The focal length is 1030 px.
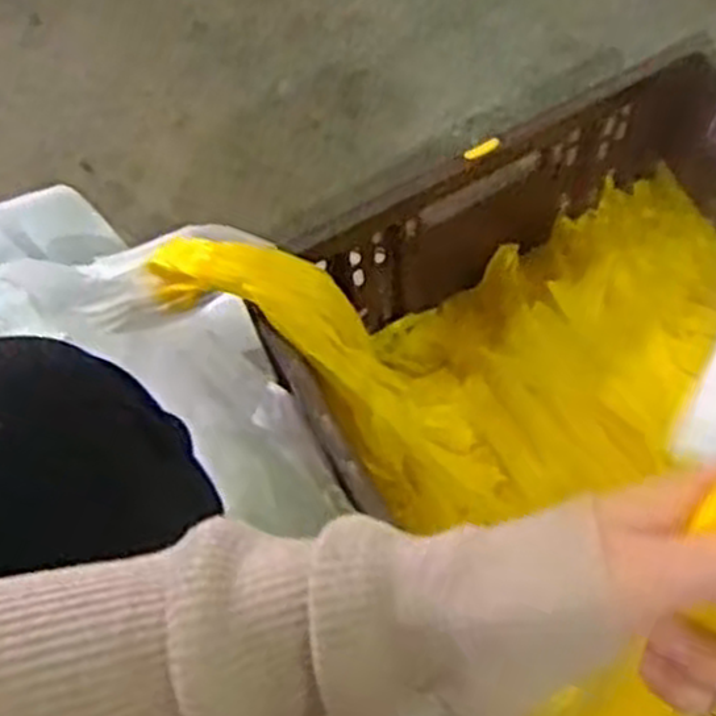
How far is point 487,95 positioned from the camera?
1.035 m

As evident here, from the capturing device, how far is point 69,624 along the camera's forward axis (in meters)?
0.307

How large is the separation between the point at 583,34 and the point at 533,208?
30.9 centimetres

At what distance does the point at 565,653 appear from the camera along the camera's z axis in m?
0.281

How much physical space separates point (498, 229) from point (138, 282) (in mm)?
300

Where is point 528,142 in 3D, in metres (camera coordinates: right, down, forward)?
(0.127, -0.159, 0.755)

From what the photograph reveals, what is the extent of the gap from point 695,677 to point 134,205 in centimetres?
81.9

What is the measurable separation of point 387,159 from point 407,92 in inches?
3.04

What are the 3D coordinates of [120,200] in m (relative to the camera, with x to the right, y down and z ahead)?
(-0.227, -0.152, 1.014)

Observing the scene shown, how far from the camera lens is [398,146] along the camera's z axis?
1023 mm

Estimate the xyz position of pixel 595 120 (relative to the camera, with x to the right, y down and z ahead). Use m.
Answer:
(0.180, -0.179, 0.768)

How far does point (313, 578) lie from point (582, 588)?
0.249ft

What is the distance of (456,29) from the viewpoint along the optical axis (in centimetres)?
106.1

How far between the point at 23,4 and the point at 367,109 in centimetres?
39.6

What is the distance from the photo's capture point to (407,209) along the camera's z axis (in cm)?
74.2

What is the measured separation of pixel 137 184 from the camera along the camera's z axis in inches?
40.20

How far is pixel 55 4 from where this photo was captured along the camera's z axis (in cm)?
111.0

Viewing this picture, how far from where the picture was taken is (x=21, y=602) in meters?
0.314
